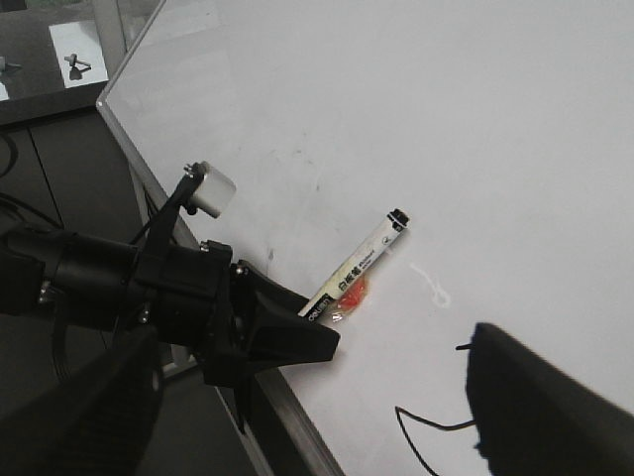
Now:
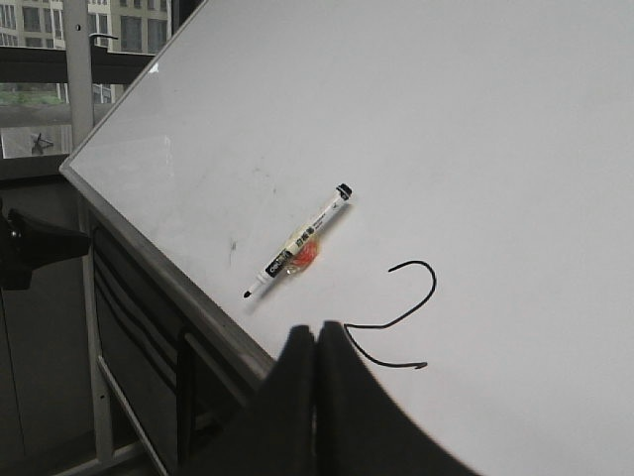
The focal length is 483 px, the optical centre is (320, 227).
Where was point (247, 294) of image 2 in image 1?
hidden
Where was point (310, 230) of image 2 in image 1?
[356, 271]
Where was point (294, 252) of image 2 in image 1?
[337, 296]
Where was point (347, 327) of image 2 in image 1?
[399, 413]
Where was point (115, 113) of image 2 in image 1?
[146, 38]
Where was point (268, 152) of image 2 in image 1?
[311, 128]
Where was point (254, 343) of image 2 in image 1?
[291, 393]
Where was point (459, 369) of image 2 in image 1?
out of view
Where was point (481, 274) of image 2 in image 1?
hidden
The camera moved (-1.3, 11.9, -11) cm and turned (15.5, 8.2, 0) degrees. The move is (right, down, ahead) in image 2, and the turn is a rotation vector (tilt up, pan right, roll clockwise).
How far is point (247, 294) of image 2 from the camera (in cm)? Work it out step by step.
In image 1: hidden, so can't triangulate
Estimated depth ≈ 43.7 cm
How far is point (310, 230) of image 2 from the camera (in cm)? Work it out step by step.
In image 1: (356, 271)
Lens distortion: small
Without the rotation = (356, 271) rotated by (-15.5, -8.2, 0) degrees = (286, 410)
Parallax in y = 410 - 230 = 180 px
Pixels from centre = 410 - 227 = 183 px
Depth = (focal length * move down - pixels from centre * move ahead) / parallax = (483 * 11.9 - 183 * (-11)) / 180 = (5747.7 - (-2013)) / 180 = 7760.7 / 180 = 43.1 cm
